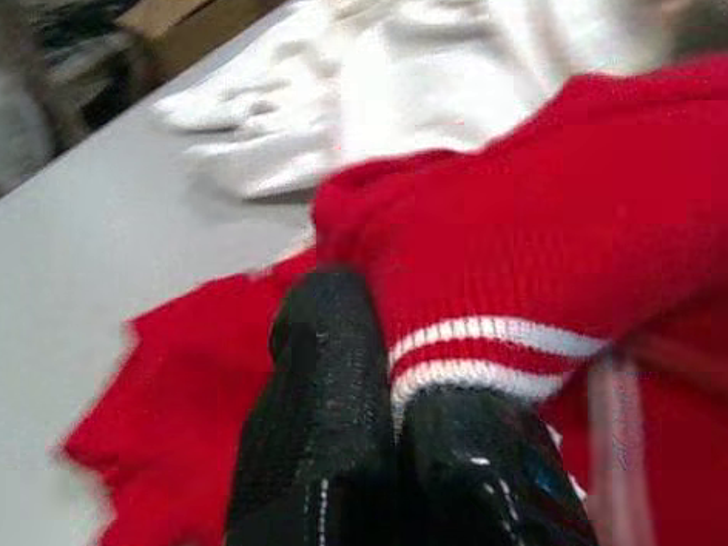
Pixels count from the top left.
### Where along the depth axis is pixel (241, 158), counting from the camera in centimetres? A rough figure will do. Format: JSON
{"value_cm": 43}

### How far is pixel (241, 158) from pixel (377, 147) in centimetres? A rough figure will do. Format: JSON
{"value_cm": 12}

### Estimate depth: pixel (278, 190). (Unit: centimetres) A rough figure will do. Format: JSON
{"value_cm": 42}

### depth of pixel (219, 224)
(Unit: centimetres) A rough figure will do. Format: JSON
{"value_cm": 44}

### From where the camera stands, is pixel (600, 218) or pixel (367, 113) closer? Format: JSON
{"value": "pixel (600, 218)"}

### What's the depth of pixel (377, 147) in this frame in centimetres? A rough figure will do. Format: JSON
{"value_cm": 35}

